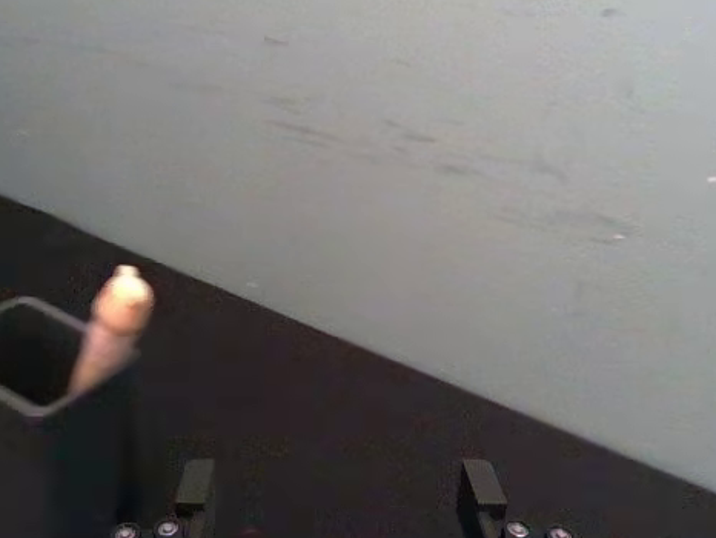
> Pixel (392, 146): more than 39in from the lens or not? Answer in JSON.
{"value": false}
> Straight-line distance, pixel (131, 283) to pixel (698, 37) (inches)? Answer in JSON.
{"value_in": 13.8}
> Estimate depth: pixel (698, 37). (in inches) Answer in JSON.
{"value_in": 14.6}
> Next: pixel (131, 283) or pixel (679, 179), which is closer to the camera? Answer in JSON.
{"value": "pixel (131, 283)"}
> If I'm looking through this camera, how far away is pixel (328, 139) (inches)? Answer in JSON.
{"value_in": 18.6}
